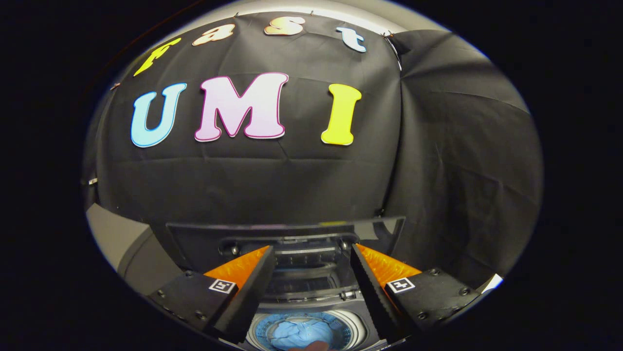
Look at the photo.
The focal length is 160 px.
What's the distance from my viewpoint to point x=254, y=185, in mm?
roughly 587 mm
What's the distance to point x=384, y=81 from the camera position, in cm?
roughly 59.9 cm
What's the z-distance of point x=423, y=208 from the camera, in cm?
roughly 60.7 cm
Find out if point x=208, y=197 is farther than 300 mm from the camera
yes
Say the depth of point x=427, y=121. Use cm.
roughly 54.4 cm
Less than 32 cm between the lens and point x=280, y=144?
no
